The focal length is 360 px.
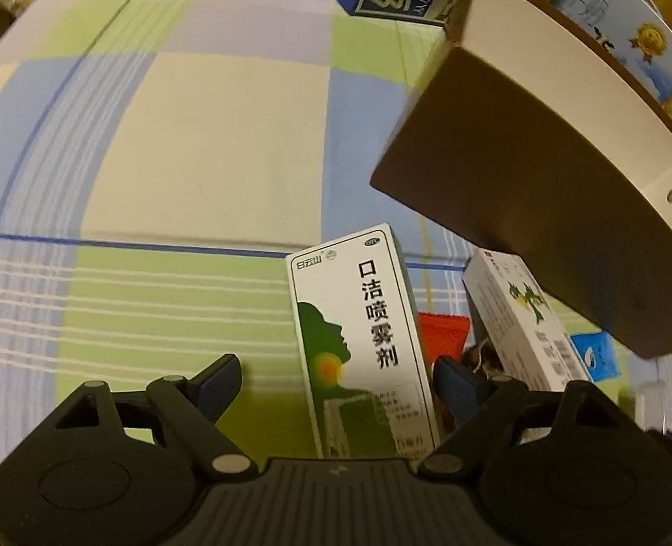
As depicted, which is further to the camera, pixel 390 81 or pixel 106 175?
pixel 390 81

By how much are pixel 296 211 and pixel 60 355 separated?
0.16m

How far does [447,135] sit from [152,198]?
0.561ft

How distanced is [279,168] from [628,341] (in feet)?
1.11

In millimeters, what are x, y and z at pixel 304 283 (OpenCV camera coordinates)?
(-15, 5, 176)

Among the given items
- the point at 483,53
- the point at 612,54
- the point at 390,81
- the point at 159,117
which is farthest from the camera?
the point at 612,54

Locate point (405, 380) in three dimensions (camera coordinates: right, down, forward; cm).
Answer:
(2.9, 4.5, 14.5)

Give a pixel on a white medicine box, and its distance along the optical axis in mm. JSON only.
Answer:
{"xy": [522, 323], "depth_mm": 174}

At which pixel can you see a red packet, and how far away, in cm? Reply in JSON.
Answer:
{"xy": [444, 328], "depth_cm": 19.2}

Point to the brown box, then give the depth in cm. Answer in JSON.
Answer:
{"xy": [541, 196], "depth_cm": 17.9}

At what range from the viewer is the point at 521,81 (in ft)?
0.43

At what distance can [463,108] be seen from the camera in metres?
0.16

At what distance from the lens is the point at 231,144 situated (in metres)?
0.22

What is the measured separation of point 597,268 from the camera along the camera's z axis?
20.2 centimetres

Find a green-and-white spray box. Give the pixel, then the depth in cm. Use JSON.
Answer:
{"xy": [361, 343], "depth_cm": 15.7}

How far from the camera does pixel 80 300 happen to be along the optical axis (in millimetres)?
163

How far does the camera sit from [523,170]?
17.1 centimetres

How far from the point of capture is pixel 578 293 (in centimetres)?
23.4

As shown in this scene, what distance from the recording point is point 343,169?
0.773ft

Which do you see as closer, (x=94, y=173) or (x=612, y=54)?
(x=94, y=173)

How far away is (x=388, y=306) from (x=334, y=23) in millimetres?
299
